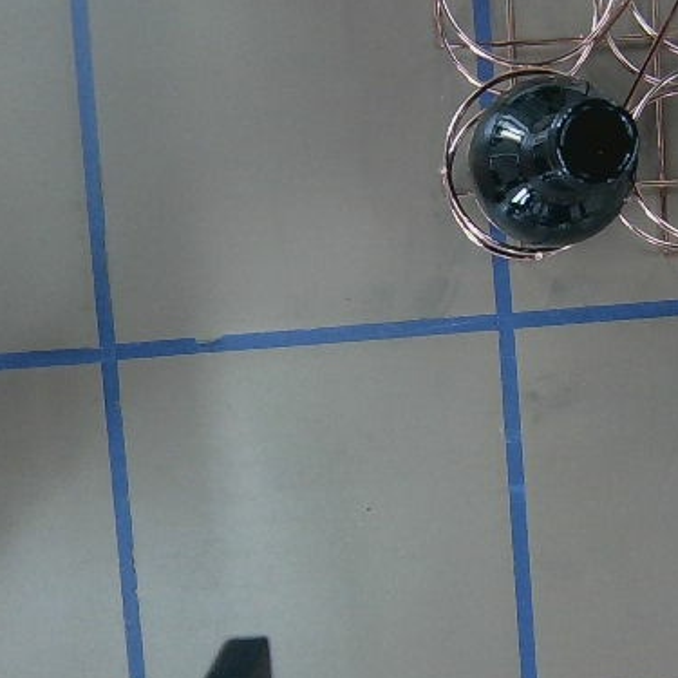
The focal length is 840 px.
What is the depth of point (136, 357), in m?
0.519
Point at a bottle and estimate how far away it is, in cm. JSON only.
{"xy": [554, 147], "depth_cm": 25.9}
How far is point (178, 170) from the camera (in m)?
0.513
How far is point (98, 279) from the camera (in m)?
0.517
